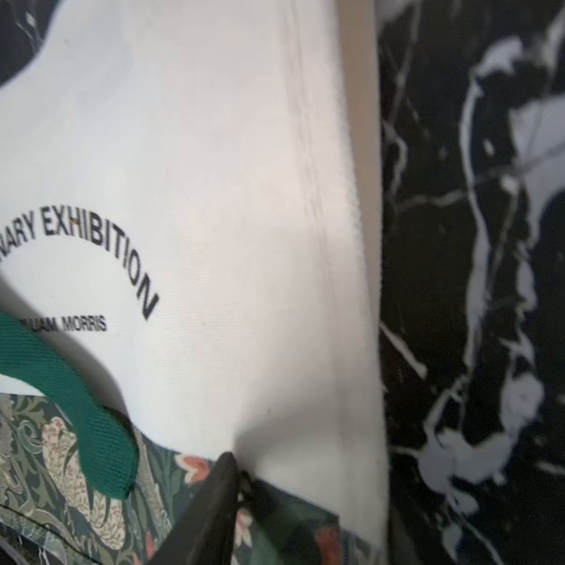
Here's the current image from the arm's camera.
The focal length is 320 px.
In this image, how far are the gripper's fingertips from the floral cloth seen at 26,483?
22.4 centimetres
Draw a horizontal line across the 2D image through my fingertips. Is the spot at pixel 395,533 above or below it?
Below
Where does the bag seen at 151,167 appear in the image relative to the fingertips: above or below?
Above
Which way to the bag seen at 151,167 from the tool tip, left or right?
Left
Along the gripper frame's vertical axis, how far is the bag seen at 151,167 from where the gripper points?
Up by 7.6 centimetres
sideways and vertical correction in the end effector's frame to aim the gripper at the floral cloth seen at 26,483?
Left by 18.2 centimetres / down by 11.2 centimetres
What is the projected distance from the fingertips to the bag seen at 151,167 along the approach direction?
3.3 centimetres
